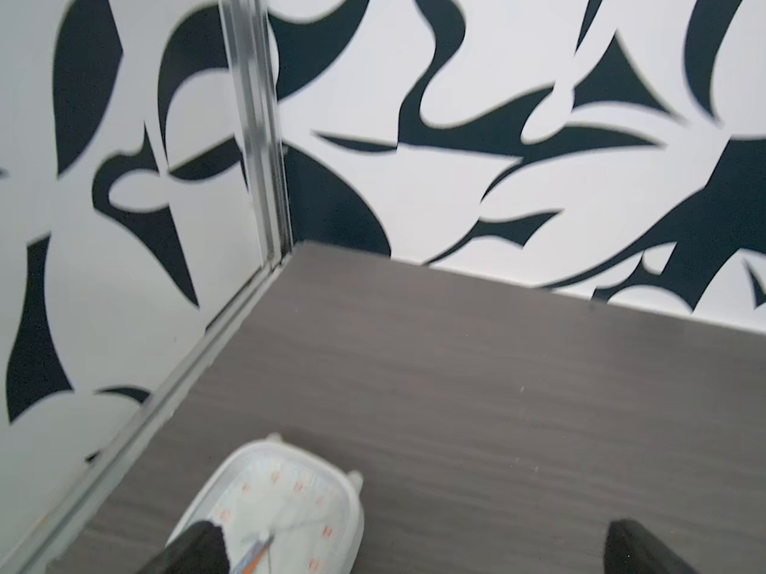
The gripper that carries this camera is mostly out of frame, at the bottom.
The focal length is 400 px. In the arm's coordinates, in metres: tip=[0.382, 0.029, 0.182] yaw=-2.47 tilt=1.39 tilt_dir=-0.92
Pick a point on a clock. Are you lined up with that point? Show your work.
Clock: pixel (292, 520)
Spot straight below the gripper: below the picture
Gap right in the picture ≈ -0.052 m
Gap up in the picture ≈ 0.072 m
Picture right, in the arm's axes = (cos(yaw), sin(yaw)) = (cos(-2.47), sin(-2.47)) = (-0.783, -0.622)
Picture up, in the arm's axes = (-sin(yaw), cos(yaw)) = (0.622, -0.783)
Move = gap right × picture right + gap up × picture up = -0.052 × (-0.783, -0.622) + 0.072 × (0.622, -0.783) = (0.085, -0.024) m
Target = tip + move = (0.382, 0.029) + (0.085, -0.024) = (0.467, 0.005) m
Distance to move = √(0.085² + (-0.024)²) = 0.088 m
Lined up (within 0.02 m)? 0.088 ≥ 0.02, so no
